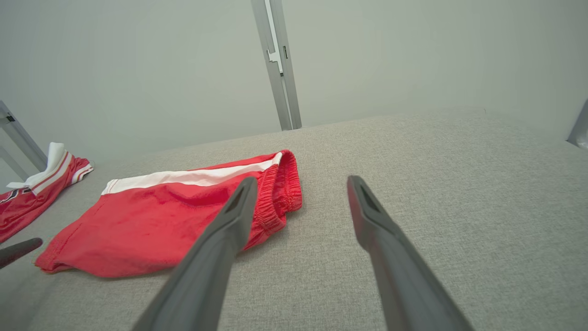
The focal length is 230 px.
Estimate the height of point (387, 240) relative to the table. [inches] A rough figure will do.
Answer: 5
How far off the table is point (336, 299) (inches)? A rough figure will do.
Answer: 0
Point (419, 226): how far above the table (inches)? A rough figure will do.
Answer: 0
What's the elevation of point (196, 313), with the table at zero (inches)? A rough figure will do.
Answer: 6
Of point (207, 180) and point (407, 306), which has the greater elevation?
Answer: point (407, 306)
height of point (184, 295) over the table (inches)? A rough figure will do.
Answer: 6
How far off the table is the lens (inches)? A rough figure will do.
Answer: 8
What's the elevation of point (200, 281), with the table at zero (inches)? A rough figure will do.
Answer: 6
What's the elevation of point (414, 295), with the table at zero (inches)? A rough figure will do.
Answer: 5
